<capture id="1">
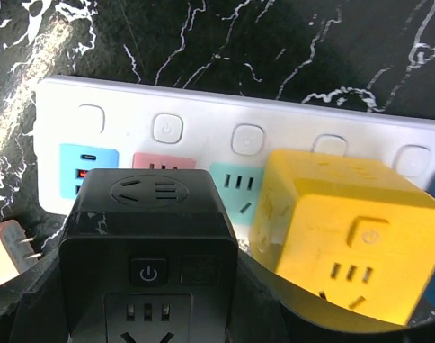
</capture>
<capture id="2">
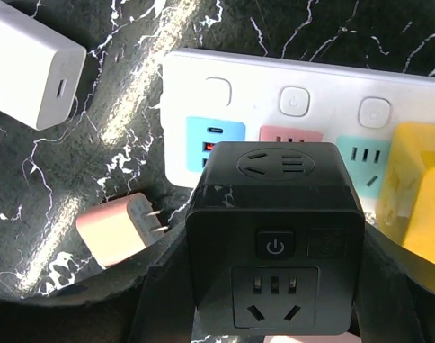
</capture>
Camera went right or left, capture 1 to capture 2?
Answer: left
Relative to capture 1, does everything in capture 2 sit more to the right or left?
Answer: right
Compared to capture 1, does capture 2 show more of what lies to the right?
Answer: no
